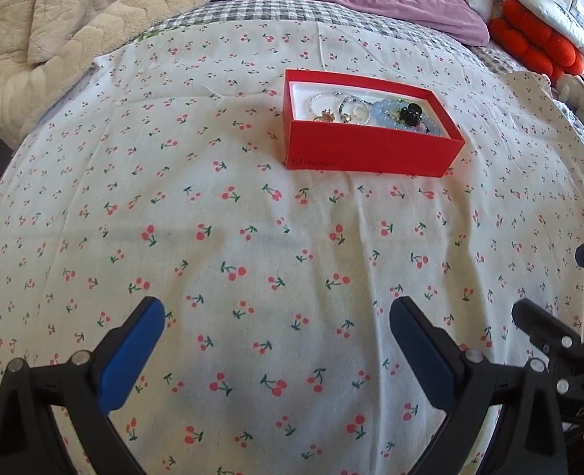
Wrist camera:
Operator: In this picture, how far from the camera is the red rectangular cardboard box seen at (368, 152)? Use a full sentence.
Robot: In this image, the depth of the red rectangular cardboard box seen at (368, 152) is roughly 22.8 centimetres.
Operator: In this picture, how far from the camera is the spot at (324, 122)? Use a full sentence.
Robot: In this image, the depth of the spot at (324, 122) is roughly 19.9 centimetres.
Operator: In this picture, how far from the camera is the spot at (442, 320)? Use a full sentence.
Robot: In this image, the depth of the spot at (442, 320) is roughly 18.8 centimetres.
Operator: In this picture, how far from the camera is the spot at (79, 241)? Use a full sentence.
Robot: In this image, the depth of the spot at (79, 241) is roughly 19.1 centimetres.
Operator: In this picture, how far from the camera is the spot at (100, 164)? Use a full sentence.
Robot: In this image, the depth of the spot at (100, 164) is roughly 23.5 centimetres.
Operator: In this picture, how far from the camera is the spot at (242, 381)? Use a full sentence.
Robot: In this image, the depth of the spot at (242, 381) is roughly 15.7 centimetres.
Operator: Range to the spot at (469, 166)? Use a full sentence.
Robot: Along the camera's viewing axis, the spot at (469, 166) is 25.6 centimetres out.
